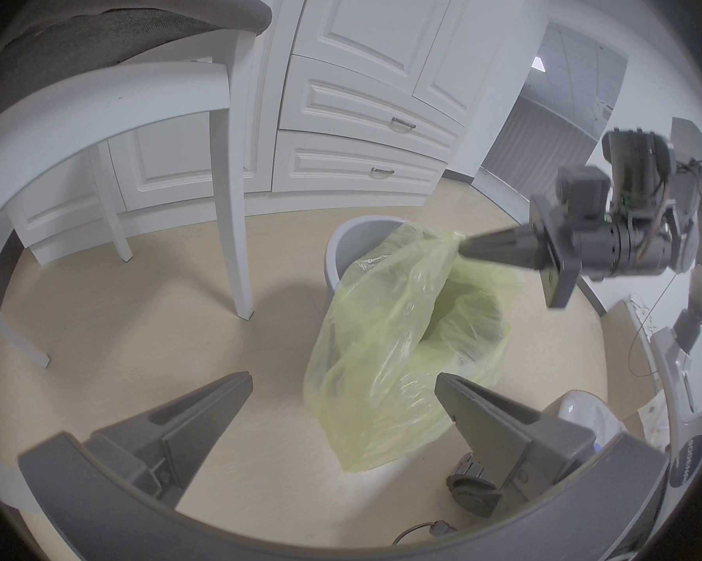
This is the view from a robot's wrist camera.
Find the distance between the point at column 324, row 154 and the point at column 251, row 369. (Unit: m)
0.579

Can you tell how far the point at column 166, row 390 is from the camera? (Unit: m)
0.229

Need depth of the point at column 293, row 273 from the camera. (Unit: m)
0.483

Where along the depth axis is the point at column 438, row 102, counting from the camera? (Unit: m)
0.546

Compare the depth of the point at column 324, row 154 and the point at column 448, row 382. Which is farther?
point at column 324, row 154

